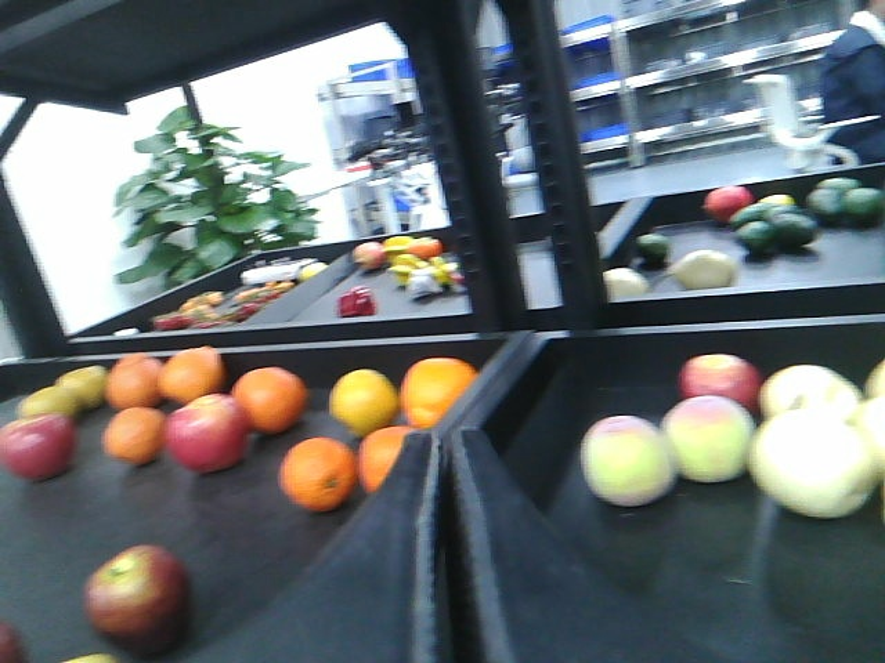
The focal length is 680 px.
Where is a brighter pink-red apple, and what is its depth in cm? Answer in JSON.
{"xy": [208, 431], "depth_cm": 83.3}
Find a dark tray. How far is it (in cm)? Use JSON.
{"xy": [708, 573], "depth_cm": 50.9}
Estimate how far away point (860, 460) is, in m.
0.52
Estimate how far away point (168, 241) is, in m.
3.00
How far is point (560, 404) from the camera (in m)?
0.81
